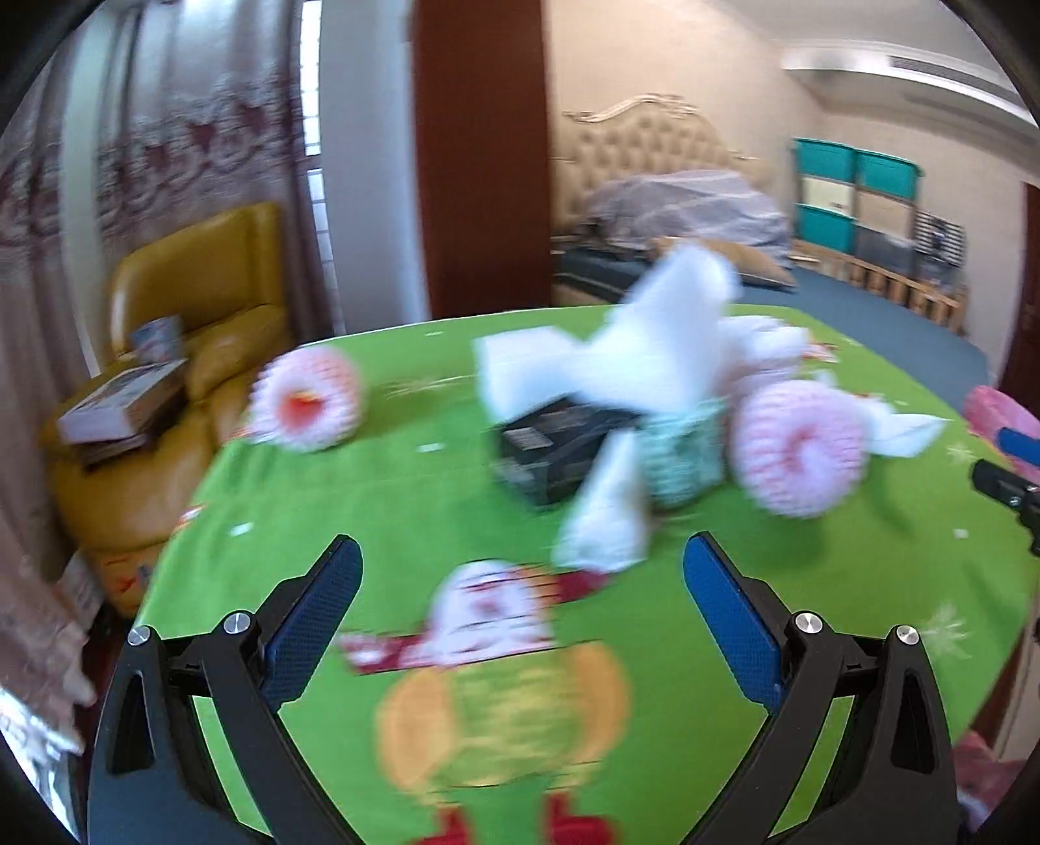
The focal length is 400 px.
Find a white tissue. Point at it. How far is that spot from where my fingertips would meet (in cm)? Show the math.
Where the fingertips would meet: pixel (522, 534), depth: about 13.1 cm
White tissue: pixel (604, 535), depth: about 17.2 cm
Forward = object depth - fingertip depth = 17.2 - 13.1 = 4.1 cm
Right of the fingertips: about 3.6 cm
Down from the fingertips: about 1.2 cm
Straight-line distance = sqrt(forward^2 + right^2 + down^2) = sqrt(4.1^2 + 3.6^2 + 1.2^2) = 5.6 cm
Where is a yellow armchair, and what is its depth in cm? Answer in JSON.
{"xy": [214, 274], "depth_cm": 104.1}
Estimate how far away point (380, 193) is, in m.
1.221
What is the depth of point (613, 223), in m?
1.584
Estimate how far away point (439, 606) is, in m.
0.170
